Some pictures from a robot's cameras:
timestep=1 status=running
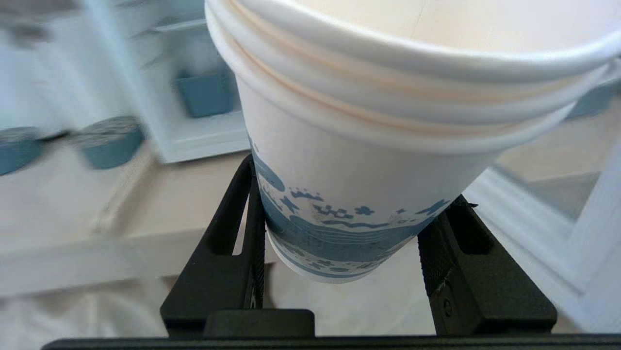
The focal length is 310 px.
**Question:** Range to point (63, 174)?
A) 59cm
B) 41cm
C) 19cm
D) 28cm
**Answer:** A

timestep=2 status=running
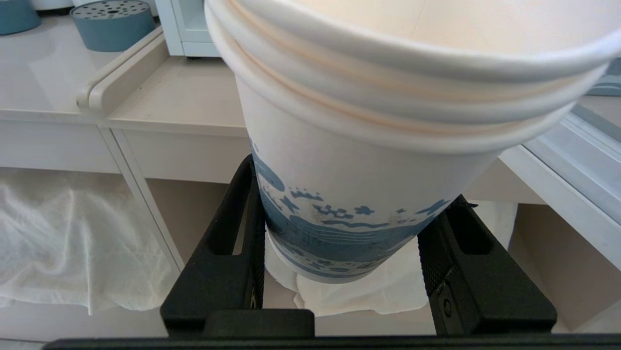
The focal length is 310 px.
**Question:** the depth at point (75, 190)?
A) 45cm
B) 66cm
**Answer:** B

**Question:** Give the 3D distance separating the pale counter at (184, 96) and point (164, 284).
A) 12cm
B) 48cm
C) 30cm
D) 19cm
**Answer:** B

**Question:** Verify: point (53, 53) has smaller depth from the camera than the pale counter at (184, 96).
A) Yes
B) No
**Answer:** B

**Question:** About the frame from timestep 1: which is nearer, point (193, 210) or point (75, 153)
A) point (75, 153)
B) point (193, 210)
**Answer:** B

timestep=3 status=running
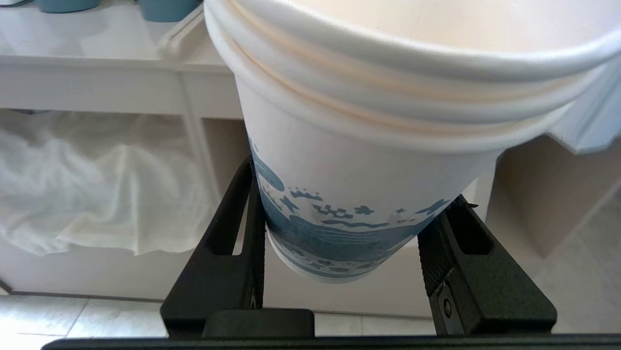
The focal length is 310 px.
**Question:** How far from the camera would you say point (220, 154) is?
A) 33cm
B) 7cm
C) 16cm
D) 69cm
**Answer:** D

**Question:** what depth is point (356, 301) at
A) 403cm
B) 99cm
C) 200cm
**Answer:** B

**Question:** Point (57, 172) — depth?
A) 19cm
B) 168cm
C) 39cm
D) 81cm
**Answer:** D

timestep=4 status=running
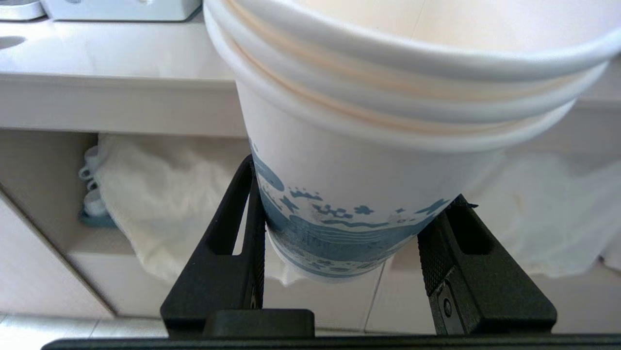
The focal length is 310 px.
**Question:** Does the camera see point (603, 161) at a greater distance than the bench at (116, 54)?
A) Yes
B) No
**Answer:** A

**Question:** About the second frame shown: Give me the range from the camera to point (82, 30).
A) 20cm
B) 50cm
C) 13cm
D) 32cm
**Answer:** B

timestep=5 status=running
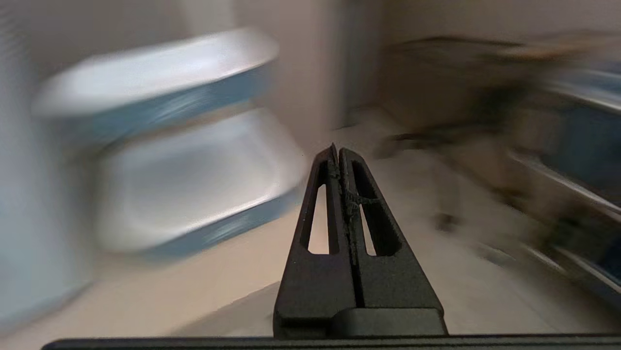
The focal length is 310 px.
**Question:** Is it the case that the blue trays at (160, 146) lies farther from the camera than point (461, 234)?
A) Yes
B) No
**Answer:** B

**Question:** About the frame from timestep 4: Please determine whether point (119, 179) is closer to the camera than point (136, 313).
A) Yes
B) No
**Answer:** A

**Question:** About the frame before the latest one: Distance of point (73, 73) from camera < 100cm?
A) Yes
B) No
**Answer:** A

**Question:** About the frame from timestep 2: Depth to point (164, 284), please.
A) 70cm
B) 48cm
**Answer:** A

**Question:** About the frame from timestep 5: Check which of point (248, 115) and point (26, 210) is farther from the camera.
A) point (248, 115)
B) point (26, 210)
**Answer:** A

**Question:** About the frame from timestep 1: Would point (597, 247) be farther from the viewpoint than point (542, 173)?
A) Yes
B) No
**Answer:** B

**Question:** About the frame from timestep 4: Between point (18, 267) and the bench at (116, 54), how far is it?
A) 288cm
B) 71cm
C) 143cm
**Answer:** B

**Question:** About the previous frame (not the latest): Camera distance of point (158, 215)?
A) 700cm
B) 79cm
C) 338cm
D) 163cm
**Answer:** B

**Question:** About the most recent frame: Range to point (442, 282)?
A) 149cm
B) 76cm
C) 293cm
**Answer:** A

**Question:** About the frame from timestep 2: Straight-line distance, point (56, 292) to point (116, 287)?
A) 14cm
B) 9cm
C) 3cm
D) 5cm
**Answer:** A

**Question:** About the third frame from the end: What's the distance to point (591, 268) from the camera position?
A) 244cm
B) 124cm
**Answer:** B

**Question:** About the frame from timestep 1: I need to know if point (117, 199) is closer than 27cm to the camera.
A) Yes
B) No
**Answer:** B

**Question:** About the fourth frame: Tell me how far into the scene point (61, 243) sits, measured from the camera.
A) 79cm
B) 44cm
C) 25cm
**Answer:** A

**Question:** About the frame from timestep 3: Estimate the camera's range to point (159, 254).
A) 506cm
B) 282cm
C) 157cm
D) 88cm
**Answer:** D

